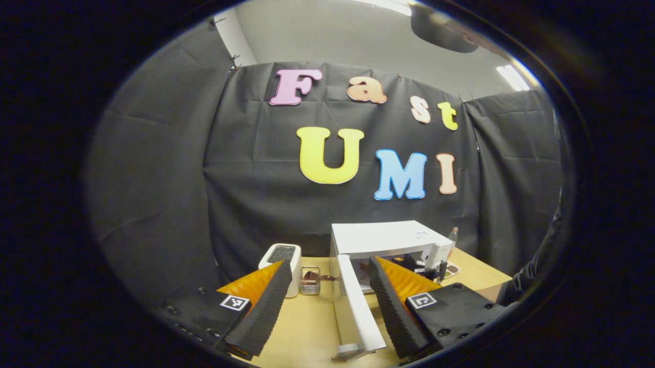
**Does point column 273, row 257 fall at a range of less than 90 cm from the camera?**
yes

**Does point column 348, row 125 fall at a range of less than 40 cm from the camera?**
no

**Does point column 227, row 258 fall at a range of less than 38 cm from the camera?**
no

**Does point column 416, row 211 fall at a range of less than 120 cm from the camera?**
yes

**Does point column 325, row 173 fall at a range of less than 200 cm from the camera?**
yes

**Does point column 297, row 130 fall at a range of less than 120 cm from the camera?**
yes

